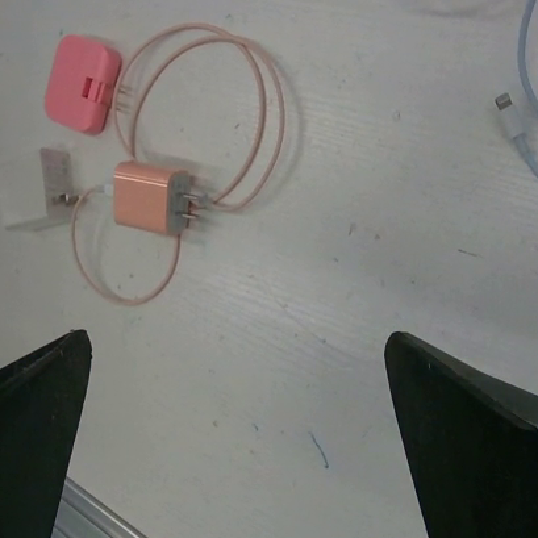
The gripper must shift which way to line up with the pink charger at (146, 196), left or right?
Left.
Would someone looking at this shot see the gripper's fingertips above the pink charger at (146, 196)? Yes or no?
No.
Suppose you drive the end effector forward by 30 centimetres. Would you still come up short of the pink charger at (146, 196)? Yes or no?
No.
